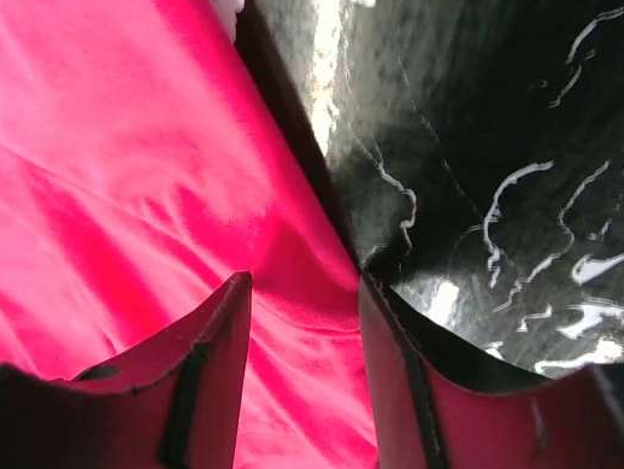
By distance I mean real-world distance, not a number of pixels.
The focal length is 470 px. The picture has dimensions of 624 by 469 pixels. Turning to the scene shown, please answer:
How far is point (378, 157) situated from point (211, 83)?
48 millimetres

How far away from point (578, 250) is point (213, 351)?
8.7 cm

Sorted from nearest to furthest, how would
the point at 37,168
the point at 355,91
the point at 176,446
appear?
the point at 176,446, the point at 355,91, the point at 37,168

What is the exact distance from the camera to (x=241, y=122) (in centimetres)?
12.6

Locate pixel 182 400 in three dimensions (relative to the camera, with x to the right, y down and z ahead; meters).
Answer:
(-0.019, 0.024, 0.070)

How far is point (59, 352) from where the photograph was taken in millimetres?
306

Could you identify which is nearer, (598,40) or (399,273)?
(598,40)

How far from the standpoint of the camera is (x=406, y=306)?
0.366ft

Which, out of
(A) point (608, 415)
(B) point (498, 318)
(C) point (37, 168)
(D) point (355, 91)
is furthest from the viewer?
(C) point (37, 168)

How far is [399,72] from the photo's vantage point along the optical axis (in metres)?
0.11

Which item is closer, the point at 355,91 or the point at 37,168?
the point at 355,91

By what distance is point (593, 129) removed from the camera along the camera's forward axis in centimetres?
9.5

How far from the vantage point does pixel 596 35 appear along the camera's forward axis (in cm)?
8.6

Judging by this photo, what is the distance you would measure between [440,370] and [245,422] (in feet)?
0.58

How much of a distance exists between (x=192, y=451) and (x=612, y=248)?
0.325 ft

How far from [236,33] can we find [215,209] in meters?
0.06

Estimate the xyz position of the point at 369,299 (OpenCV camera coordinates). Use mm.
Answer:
(15, 17, 122)

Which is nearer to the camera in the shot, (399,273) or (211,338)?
(211,338)

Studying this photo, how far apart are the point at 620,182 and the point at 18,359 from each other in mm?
378

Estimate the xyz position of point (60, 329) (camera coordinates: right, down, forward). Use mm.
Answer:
(-155, 59, 291)

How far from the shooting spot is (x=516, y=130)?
102mm

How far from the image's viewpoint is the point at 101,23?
128mm

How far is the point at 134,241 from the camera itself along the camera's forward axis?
0.603 ft
